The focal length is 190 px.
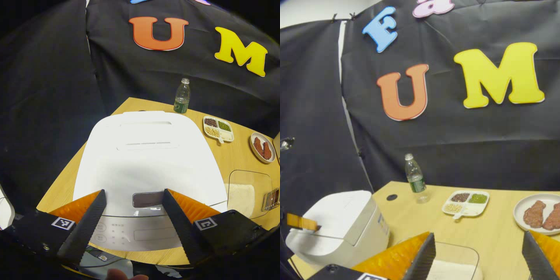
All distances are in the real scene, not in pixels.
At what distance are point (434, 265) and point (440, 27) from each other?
1084mm

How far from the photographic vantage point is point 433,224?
555mm

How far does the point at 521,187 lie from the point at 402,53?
98.6 cm

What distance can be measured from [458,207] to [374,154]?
69.1cm

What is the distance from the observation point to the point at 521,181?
0.718m

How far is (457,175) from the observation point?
0.894 metres

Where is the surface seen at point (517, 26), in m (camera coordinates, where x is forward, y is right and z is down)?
(0.603, 0.361, -0.597)

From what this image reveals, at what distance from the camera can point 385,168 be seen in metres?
1.131

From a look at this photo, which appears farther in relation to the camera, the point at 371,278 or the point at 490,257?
the point at 490,257

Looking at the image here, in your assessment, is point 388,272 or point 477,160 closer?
point 388,272

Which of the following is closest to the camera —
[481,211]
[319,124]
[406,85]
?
[481,211]

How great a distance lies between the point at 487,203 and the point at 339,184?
105.2 centimetres

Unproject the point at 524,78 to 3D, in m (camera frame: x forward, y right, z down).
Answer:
(0.642, 0.399, -0.306)

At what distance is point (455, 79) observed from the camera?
81.0 centimetres

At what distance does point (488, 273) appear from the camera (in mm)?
297

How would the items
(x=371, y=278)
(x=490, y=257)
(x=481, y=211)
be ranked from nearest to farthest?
(x=371, y=278) → (x=490, y=257) → (x=481, y=211)

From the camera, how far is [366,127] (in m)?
1.111

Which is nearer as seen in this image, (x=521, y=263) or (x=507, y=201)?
(x=521, y=263)

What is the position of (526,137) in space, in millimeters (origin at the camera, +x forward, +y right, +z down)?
(677, 431, -25)

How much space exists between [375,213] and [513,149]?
607 mm

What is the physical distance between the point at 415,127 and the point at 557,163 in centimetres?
70.4

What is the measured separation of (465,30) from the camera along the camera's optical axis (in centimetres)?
73.8

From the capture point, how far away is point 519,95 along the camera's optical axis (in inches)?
26.34
